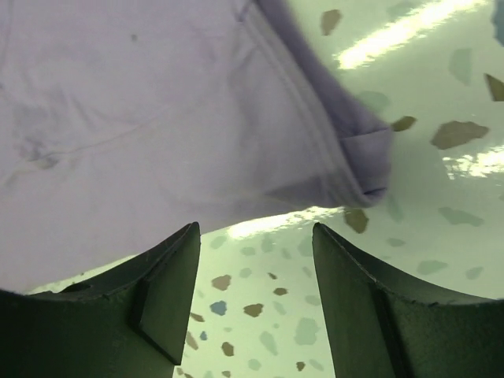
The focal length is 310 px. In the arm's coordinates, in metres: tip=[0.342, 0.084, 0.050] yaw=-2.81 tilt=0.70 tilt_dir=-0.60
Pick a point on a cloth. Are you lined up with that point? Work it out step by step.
Cloth: pixel (156, 116)
Spot straight below the gripper: (286, 204)
Offset right in the image: about -0.092 m
Offset up in the image: about 0.047 m
Image right, in the arm's axes = (cos(yaw), sin(yaw)) = (cos(-2.81), sin(-2.81)) = (-0.946, -0.326)
Image up, in the arm's axes = (-sin(yaw), cos(yaw)) = (0.326, -0.946)
Move = offset right * image right + offset up * image up = -0.092 * (-0.946, -0.326) + 0.047 * (0.326, -0.946) = (0.102, -0.014) m
New position = tip + move = (0.342, 0.084) + (0.102, -0.014) = (0.444, 0.070) m
Distance to move = sqrt(0.102^2 + (-0.014)^2) = 0.103 m
Lined up (within 0.02 m)? 0.103 >= 0.02, so no
